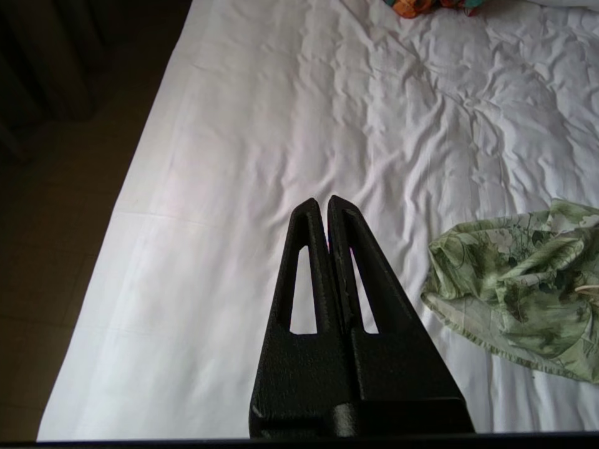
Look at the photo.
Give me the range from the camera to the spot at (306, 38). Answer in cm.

Around 76.1cm.

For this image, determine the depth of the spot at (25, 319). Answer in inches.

Around 40.9in.

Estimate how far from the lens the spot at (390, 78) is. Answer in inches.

Around 29.4in.

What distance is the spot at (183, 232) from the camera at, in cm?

Around 56.3cm.

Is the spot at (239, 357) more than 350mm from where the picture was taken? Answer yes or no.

Yes.

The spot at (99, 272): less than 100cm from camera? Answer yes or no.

Yes.

